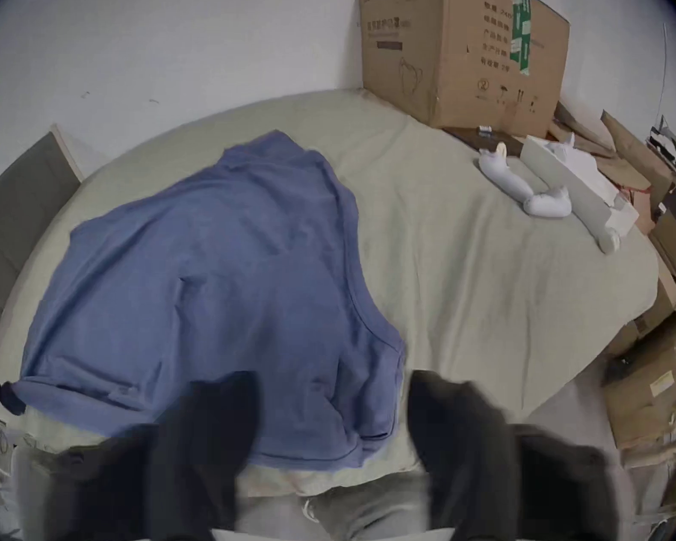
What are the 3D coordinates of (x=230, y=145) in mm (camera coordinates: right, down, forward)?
(-261, -307, 506)

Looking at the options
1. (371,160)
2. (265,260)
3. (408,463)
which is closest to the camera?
(408,463)

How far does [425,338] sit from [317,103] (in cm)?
82.9

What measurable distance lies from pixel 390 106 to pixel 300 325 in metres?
0.758

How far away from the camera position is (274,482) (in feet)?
0.444

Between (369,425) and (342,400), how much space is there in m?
0.028

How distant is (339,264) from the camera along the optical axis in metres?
0.254

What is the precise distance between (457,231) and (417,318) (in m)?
0.143

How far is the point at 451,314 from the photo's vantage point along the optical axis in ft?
0.703

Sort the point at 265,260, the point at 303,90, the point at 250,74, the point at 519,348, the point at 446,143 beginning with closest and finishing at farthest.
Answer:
the point at 519,348 < the point at 265,260 < the point at 446,143 < the point at 250,74 < the point at 303,90

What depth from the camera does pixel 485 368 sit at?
181mm

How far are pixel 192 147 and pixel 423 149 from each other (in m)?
0.611

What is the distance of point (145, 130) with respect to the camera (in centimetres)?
75.5

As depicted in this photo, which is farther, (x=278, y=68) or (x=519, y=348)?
(x=278, y=68)

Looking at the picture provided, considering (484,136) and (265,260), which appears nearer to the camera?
(265,260)

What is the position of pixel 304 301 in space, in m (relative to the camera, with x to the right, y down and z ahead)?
(-0.032, 0.030, 0.232)

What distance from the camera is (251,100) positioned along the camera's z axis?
841 mm

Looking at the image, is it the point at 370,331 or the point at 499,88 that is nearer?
the point at 370,331

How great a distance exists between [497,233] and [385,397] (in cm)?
26.2

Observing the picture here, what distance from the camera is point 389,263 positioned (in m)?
0.258

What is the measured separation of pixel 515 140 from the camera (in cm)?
52.8

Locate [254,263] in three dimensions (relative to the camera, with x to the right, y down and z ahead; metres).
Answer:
(-0.093, -0.008, 0.260)

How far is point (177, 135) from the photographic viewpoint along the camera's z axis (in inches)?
27.22
